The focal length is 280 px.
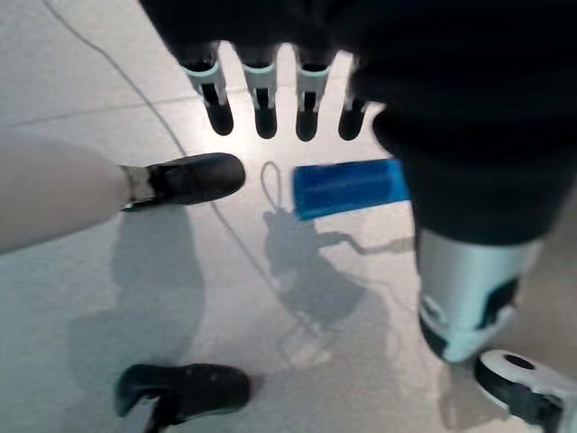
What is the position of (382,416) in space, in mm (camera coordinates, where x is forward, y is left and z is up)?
(492, -157, -322)

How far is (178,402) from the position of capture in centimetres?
39.3

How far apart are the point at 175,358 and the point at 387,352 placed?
350mm

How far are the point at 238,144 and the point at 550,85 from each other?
42.8cm

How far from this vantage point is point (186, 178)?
401mm

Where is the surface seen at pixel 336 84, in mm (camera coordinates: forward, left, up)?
(471, -73, 246)

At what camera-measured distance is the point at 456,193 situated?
0.322ft

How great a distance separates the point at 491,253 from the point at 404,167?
0.052m

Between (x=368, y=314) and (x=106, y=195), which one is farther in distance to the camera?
(x=368, y=314)

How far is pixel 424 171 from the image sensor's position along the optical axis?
98 mm

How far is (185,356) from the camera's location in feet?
1.453

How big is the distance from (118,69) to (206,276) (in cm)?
33.8

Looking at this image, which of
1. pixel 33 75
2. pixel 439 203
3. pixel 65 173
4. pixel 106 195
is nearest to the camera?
pixel 439 203

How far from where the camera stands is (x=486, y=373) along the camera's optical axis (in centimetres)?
45.0

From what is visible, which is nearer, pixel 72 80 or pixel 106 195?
pixel 106 195

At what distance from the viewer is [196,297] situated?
443mm

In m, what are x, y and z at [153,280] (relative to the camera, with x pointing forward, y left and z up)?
(0.435, 0.214, -0.074)

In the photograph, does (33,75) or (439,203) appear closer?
(439,203)

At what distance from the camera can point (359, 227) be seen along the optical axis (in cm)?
47.5

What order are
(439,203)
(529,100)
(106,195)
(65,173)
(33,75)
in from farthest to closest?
(33,75), (106,195), (65,173), (439,203), (529,100)

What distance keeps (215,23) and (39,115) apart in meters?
0.497

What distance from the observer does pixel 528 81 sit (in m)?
0.063

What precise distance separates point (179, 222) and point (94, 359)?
240 mm
